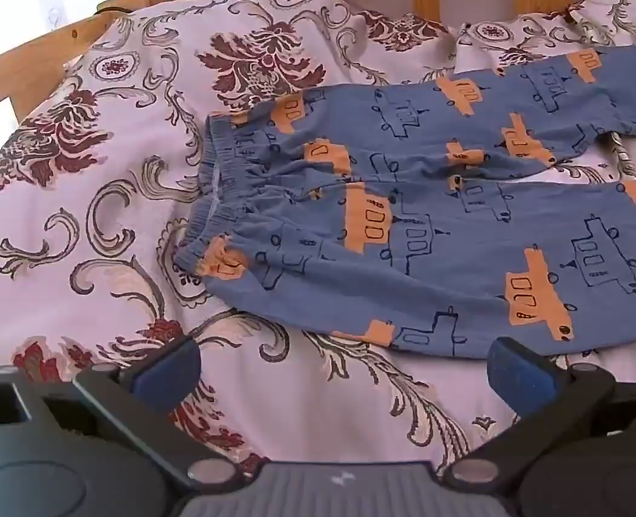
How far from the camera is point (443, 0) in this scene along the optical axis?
0.668 metres

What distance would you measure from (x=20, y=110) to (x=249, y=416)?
1.622 feet

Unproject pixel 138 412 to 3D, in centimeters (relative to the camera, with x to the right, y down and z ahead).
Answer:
(-3.3, 2.9, 7.5)

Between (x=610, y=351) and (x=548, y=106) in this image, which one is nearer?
(x=610, y=351)

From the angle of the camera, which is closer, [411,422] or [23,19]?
[411,422]

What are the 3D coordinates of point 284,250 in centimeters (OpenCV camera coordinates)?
(-2.6, -0.6, 34.1)

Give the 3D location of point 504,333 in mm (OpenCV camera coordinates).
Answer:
(115, 47, 259)

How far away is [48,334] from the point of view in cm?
20.7

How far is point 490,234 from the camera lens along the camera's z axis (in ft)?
1.099

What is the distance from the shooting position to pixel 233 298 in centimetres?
30.0

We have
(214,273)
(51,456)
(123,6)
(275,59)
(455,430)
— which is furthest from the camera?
(123,6)

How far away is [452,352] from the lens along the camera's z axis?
0.815ft

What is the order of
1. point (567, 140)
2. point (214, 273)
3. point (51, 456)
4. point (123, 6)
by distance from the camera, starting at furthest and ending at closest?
point (123, 6) → point (567, 140) → point (214, 273) → point (51, 456)

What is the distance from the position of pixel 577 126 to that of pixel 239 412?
17.09 inches

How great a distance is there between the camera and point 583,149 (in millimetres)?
407

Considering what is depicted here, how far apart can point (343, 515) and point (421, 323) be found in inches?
9.02

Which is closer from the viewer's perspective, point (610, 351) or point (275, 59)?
point (610, 351)

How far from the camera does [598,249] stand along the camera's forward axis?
0.979 feet

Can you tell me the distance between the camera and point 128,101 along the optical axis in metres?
0.425

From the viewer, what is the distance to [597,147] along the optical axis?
0.409 meters

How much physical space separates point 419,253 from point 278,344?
5.06 inches

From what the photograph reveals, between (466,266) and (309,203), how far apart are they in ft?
0.480

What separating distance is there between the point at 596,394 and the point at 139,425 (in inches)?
3.32
